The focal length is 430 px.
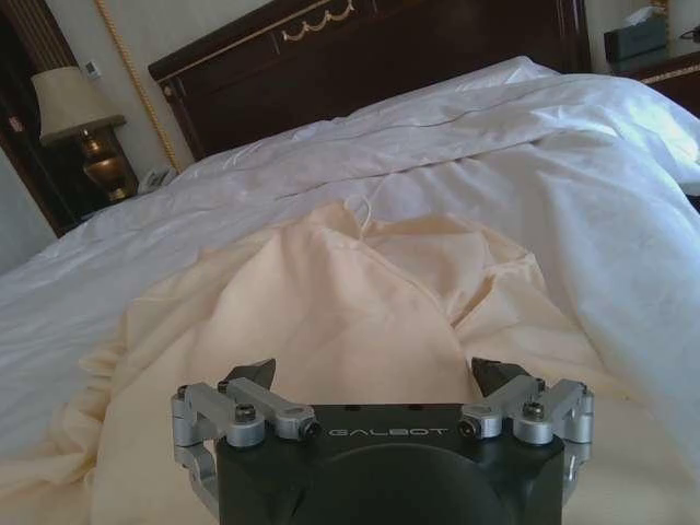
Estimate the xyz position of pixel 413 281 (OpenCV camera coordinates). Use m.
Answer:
(0.037, 0.008, 0.260)

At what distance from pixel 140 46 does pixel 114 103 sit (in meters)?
0.43

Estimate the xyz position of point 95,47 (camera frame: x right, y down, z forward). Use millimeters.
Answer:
(-1418, -1220, 2354)

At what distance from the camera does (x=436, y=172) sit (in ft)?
2.29

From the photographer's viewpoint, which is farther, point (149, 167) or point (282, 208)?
point (149, 167)

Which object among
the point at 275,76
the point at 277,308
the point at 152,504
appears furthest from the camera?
the point at 275,76

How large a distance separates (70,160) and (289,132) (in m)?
2.34

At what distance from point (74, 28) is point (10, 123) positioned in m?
1.20

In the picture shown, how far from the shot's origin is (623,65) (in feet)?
4.09

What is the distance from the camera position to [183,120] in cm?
226.4

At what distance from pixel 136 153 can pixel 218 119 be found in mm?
757

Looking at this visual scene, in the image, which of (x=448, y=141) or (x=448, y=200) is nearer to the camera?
(x=448, y=200)

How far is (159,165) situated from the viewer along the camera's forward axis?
2.59 meters

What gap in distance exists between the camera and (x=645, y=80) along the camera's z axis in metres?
1.06

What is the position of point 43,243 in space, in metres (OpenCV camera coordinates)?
(-2.364, -0.193, 3.261)

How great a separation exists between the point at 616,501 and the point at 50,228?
4.02 meters

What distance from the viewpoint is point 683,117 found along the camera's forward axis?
0.63 meters

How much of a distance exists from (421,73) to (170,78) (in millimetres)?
1304

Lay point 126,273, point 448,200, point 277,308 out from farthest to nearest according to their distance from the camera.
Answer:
1. point 126,273
2. point 448,200
3. point 277,308

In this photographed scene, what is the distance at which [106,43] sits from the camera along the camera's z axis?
2312 millimetres

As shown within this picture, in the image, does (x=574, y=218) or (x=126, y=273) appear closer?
(x=574, y=218)

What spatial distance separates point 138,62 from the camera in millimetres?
2285

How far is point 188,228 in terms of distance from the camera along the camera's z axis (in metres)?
0.92
